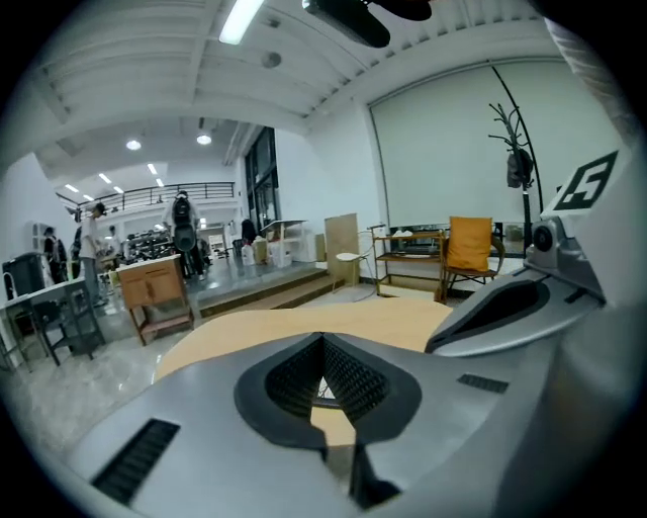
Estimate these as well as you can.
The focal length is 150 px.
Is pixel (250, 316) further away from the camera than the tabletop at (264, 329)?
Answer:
yep
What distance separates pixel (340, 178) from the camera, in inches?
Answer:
82.5 inches
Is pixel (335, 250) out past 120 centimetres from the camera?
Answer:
yep
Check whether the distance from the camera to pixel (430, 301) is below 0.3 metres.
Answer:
nope
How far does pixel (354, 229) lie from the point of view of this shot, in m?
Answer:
2.096 metres
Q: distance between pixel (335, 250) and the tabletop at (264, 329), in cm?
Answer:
200.3 centimetres
